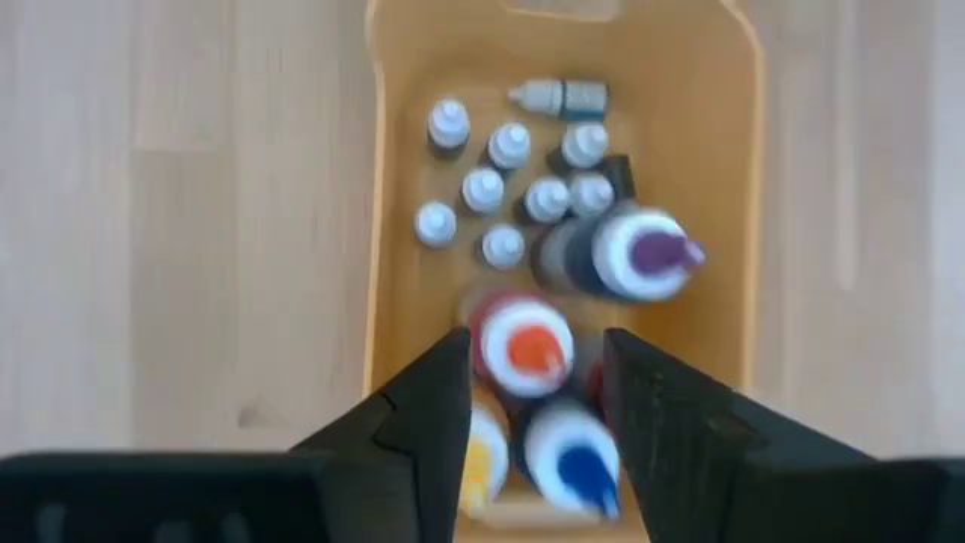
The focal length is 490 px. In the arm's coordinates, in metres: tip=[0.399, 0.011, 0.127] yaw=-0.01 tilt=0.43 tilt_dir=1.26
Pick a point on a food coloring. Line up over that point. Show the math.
Food coloring: at (519, 346)
Going straight down, the gripper lands at: (499, 338)
Error right in the image: about 0.006 m
Error up in the image: about -0.002 m
Image right, in the arm's axes = (cos(yaw), sin(yaw)) = (cos(-0.01), sin(-0.01)) = (1.000, -0.010)
Image up, in the arm's axes = (-sin(yaw), cos(yaw)) = (0.010, 1.000)
Move = error right * image right + error up * image up = 0.006 * (1.000, -0.010) + (-0.002) * (0.010, 1.000) = (0.006, -0.002) m
Goal = tip + move = (0.399, 0.011) + (0.006, -0.002) = (0.405, 0.009) m
Length of the move = sqrt(0.006^2 + (-0.002)^2) = 0.006 m
Lined up to begin with (within 0.02 m)? 0.006 < 0.02, so yes
